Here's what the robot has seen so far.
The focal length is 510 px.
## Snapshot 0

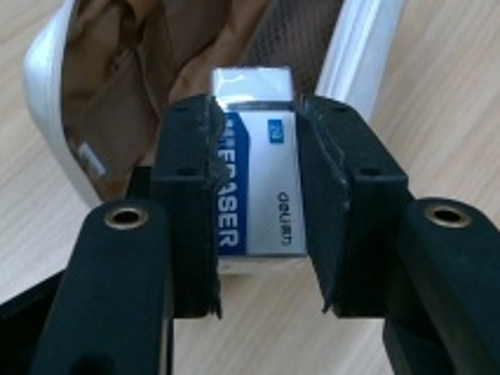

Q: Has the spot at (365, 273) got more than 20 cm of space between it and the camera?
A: nope
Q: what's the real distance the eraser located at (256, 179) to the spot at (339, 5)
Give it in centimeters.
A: 15.5
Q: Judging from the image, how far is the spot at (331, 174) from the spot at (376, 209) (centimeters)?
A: 1.0
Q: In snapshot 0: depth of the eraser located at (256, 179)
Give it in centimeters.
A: 11.2
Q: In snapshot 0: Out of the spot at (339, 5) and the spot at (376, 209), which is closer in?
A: spot at (376, 209)
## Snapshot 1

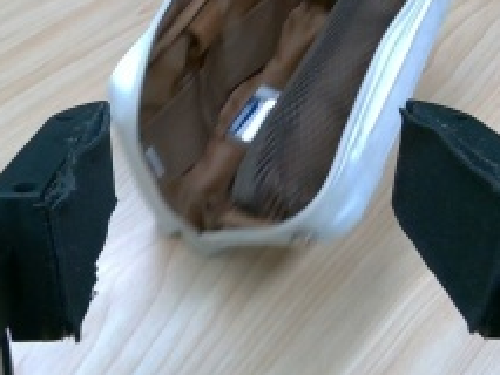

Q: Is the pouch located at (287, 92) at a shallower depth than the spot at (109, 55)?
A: yep
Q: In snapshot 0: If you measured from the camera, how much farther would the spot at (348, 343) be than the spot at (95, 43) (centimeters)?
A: 2.8
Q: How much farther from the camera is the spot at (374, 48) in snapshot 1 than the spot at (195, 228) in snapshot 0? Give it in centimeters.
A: 19.3
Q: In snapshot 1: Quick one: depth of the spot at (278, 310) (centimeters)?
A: 25.4
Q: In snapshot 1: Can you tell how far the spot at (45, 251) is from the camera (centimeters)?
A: 7.2
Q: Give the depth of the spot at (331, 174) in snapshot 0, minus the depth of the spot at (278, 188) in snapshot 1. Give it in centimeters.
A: -13.1
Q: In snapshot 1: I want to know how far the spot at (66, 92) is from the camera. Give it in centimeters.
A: 33.4
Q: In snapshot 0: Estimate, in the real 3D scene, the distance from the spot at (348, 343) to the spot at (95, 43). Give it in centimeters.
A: 15.8
